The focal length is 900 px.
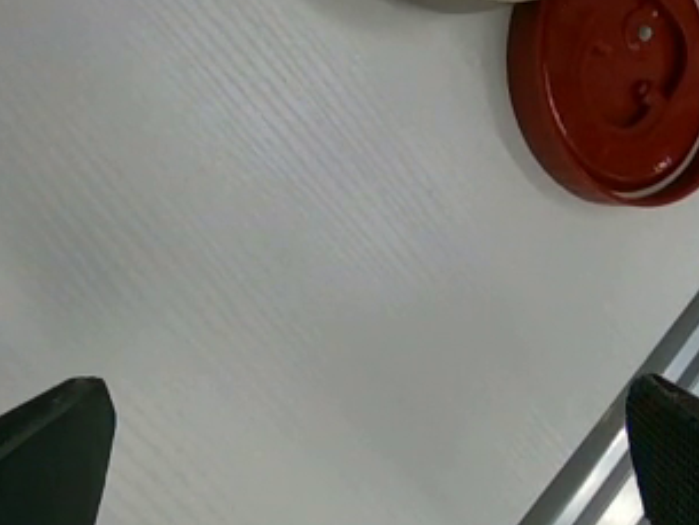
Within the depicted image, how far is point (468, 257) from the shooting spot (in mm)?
343

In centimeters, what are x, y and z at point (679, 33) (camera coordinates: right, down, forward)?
(14.0, -9.7, 38.0)

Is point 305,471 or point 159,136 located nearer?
point 159,136

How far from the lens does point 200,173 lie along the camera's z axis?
292 mm

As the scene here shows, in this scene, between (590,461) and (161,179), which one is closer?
(161,179)

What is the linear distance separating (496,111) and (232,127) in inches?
4.28

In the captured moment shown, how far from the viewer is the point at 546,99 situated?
343 mm

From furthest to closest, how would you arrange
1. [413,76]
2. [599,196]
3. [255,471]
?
[599,196]
[413,76]
[255,471]

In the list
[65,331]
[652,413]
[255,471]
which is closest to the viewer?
[652,413]

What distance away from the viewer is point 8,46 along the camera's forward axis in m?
0.263

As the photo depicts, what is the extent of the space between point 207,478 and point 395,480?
74 mm

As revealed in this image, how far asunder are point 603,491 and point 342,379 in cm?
13.9

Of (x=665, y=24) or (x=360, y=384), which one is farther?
(x=665, y=24)

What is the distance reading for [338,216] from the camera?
316 mm

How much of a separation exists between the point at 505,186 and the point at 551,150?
0.074 feet

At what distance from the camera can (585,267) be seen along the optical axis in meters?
0.372

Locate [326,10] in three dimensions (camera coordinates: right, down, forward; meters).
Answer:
(-0.008, -0.087, 0.312)

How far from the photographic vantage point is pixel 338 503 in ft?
1.050

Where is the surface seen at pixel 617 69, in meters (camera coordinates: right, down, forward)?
(0.110, -0.079, 0.368)

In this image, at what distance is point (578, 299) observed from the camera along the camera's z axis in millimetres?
370

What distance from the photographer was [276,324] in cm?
30.6

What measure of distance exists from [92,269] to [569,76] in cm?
19.8

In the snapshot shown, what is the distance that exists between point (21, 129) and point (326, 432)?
143mm
